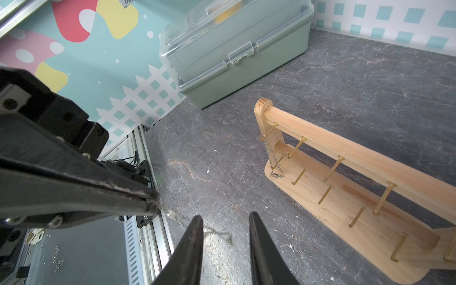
How far to go forward till I'm level with the light-wood jewelry display stand seen at (x=345, y=157), in cm? Return JSON.
Answer: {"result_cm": 7.3}
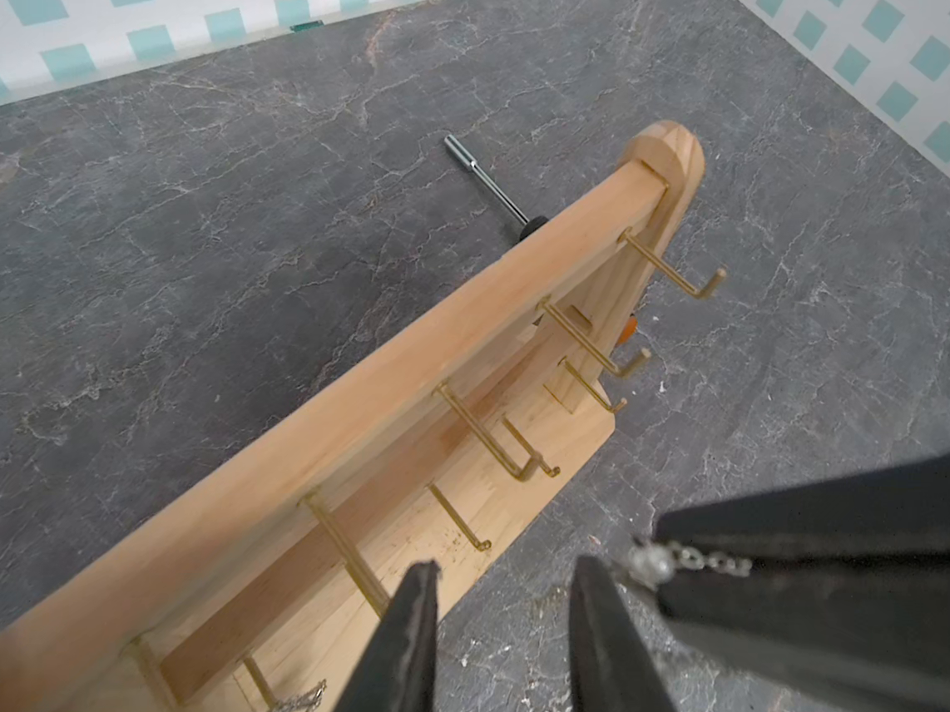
How far to go forward till I'm level with the jewelry display stand seen at (x=387, y=353), in cm? Return JSON.
Answer: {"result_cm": 6.0}
